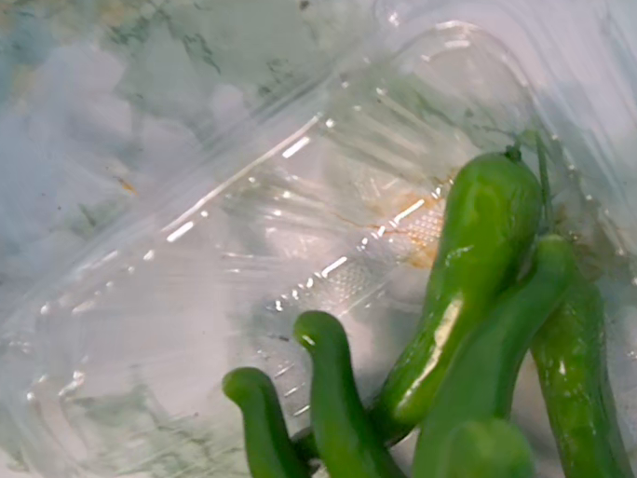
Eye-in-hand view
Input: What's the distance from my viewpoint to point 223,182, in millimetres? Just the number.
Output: 198
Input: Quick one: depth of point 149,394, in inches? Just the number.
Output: 8.2
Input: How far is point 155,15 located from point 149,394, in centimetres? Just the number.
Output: 10.1
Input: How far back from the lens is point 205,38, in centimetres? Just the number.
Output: 20.1
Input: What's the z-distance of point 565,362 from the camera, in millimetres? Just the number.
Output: 137
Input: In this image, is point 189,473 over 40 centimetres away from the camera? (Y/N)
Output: N.
